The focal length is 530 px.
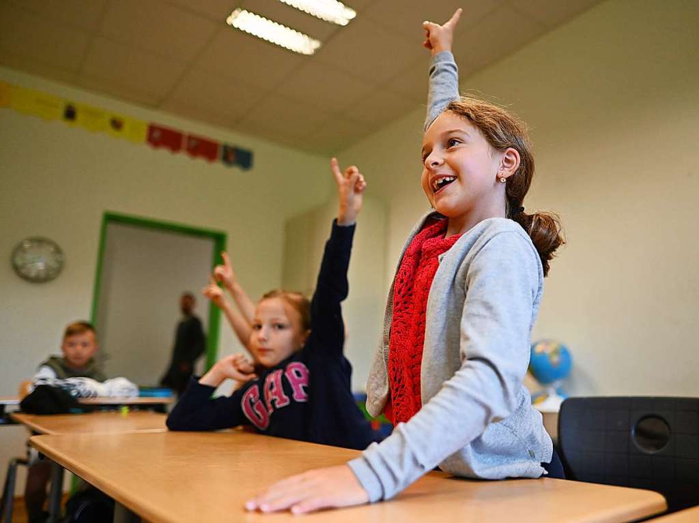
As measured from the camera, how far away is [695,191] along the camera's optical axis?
2.41m

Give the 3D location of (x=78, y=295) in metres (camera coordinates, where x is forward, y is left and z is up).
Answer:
(3.90, 1.99, -0.25)

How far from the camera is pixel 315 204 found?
5.24m

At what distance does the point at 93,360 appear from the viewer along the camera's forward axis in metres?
3.16

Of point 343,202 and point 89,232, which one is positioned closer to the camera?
point 343,202

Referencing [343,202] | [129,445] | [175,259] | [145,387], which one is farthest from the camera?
[175,259]

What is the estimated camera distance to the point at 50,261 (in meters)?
3.80

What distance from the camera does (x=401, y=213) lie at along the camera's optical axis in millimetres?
4137

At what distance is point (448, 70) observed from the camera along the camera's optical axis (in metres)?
1.18

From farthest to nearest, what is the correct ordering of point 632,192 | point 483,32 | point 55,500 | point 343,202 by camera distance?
point 483,32 → point 632,192 → point 55,500 → point 343,202

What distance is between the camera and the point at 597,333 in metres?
2.72

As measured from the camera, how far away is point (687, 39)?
8.25 feet

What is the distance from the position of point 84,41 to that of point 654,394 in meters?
3.87

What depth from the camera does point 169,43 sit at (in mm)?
3455

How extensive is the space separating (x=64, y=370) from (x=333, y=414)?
1913 millimetres

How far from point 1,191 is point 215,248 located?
64.3 inches

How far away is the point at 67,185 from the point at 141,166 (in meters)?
0.58

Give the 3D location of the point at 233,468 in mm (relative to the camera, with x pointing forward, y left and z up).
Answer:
(747, 163, -291)

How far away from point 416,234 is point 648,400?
0.61 meters

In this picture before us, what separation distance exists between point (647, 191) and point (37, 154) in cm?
396

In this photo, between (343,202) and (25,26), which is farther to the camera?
(25,26)

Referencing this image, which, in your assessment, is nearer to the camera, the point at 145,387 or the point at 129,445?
the point at 129,445

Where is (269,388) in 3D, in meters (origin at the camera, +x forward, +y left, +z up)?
(1.52, 0.23, -0.36)
